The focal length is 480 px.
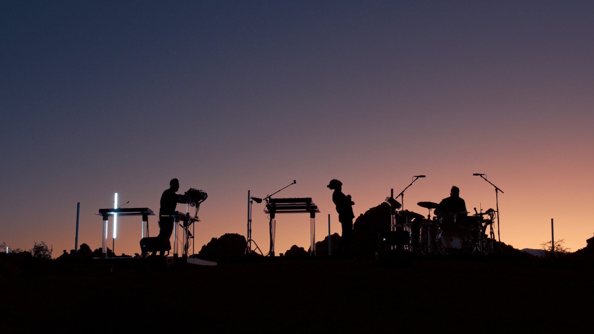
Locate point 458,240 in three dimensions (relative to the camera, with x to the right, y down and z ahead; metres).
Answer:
(4.19, 1.90, 12.49)

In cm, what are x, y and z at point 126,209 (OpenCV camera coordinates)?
(-523, 131, 1477)

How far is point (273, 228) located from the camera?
14.9 metres

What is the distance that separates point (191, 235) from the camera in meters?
11.9

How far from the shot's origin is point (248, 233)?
14.4 meters

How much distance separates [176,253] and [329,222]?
5.67m

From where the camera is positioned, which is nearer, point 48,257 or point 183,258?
point 183,258

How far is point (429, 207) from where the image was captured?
12805 mm

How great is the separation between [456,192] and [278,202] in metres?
5.16

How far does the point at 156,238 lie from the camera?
9055 millimetres

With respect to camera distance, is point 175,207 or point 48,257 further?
point 48,257

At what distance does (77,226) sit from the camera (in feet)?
46.1

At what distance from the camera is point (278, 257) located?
13.2 metres

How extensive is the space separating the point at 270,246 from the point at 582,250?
10.9 metres

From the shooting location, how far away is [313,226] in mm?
14828

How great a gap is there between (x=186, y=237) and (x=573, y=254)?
1073 centimetres

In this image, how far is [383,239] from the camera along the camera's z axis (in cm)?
928

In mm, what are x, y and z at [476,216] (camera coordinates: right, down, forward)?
(4628, 1268, 12406)

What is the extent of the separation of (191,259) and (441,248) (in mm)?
6483

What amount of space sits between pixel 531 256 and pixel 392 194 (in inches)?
159
